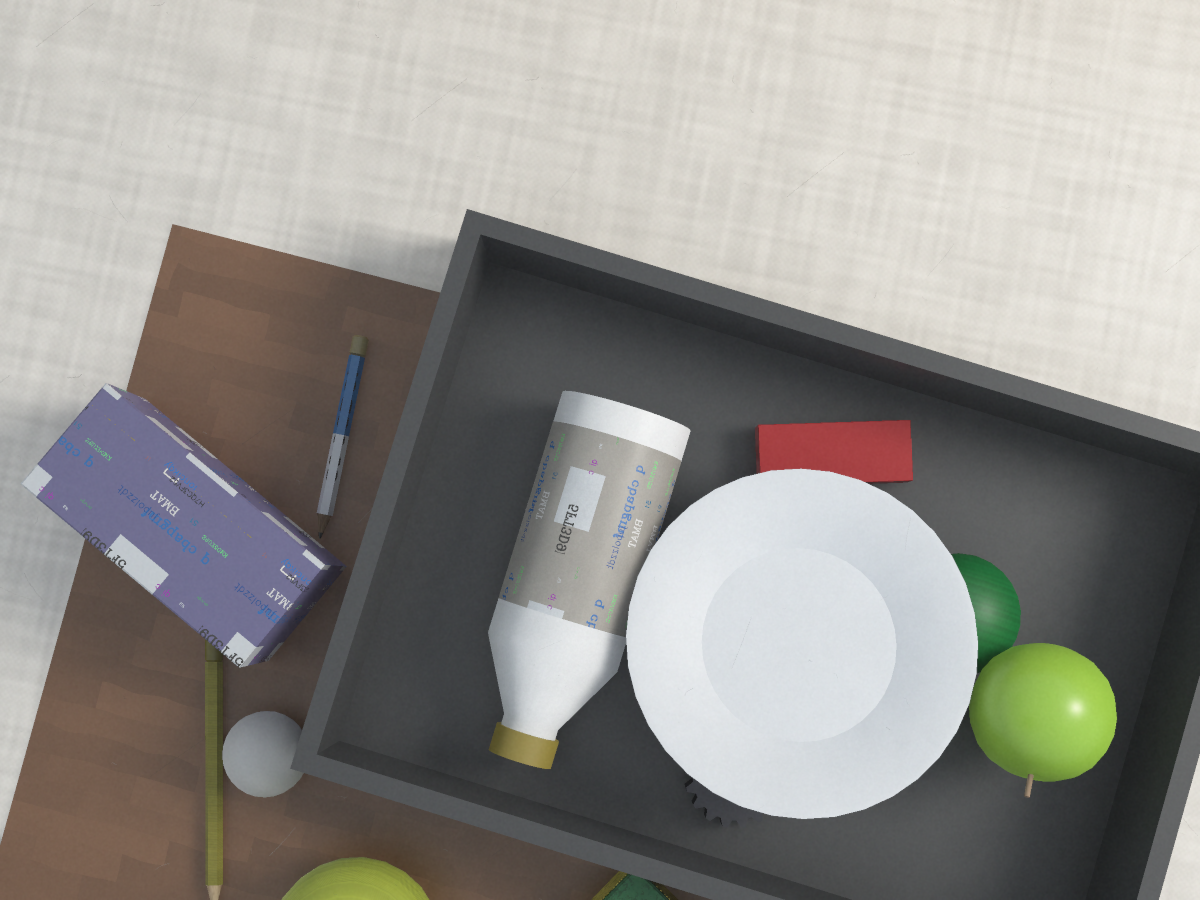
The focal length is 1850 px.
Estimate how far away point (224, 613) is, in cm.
81.8
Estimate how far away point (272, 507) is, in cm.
88.1
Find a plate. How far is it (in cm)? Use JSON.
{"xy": [802, 643], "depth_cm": 84.0}
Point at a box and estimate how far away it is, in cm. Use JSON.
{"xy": [183, 525], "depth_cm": 82.0}
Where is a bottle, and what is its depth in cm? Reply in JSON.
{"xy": [578, 565], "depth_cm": 82.8}
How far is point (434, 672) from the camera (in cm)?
88.7
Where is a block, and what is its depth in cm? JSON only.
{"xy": [839, 449], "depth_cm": 87.7}
